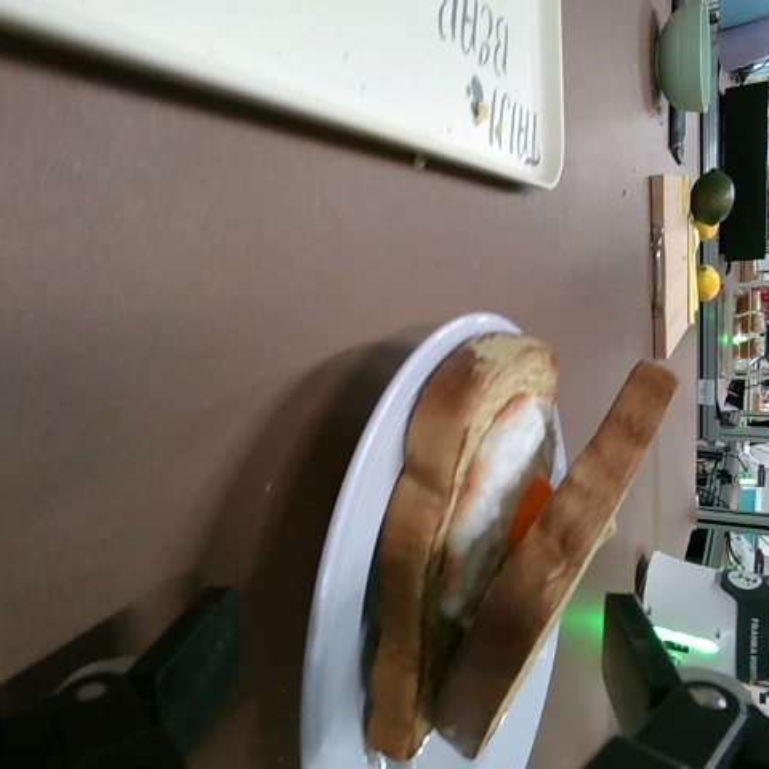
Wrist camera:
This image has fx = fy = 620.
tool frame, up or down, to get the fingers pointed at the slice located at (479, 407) You'd move up.
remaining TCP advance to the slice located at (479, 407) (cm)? About 3.9 cm along the axis.
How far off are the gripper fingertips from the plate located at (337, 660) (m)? 0.025 m from the fingertips.
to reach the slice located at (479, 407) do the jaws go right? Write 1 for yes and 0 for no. 1
